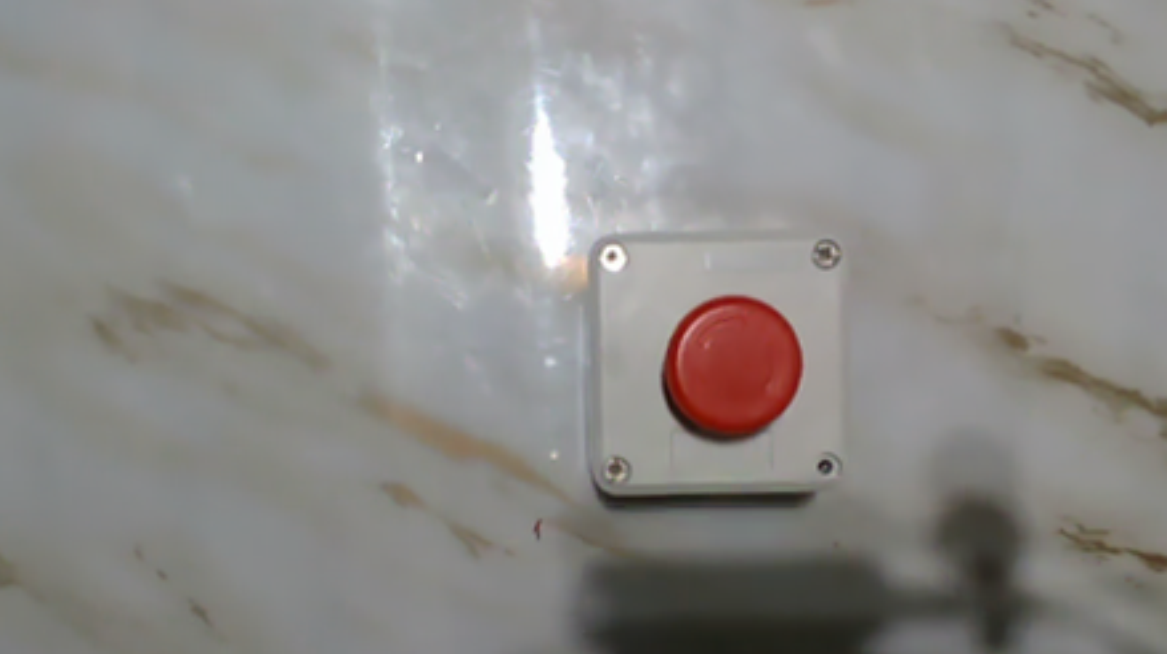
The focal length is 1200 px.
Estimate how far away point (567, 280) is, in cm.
39.6
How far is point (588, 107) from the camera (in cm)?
39.2
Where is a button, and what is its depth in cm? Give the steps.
Pixel: (735, 368)
Edges: (732, 296), (732, 437)
Size in pixels = 437 - 296 = 141 px
True size: about 3.6 cm
Depth = focal length * true size / size in pixels = 1200 * 3.6 / 141 = 30.6 cm
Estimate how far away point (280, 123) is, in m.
0.390
